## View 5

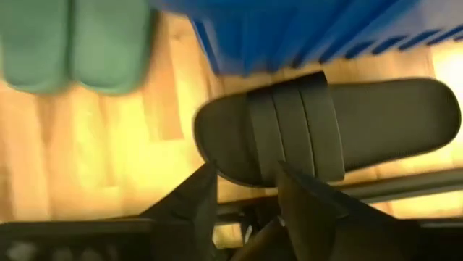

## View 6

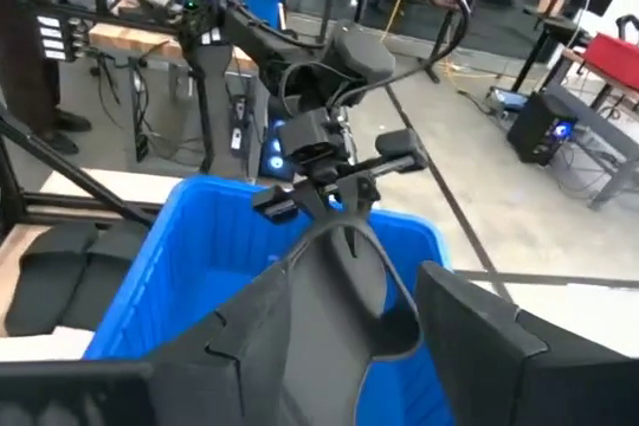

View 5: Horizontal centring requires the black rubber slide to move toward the left.
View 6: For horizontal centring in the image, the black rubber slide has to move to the right.
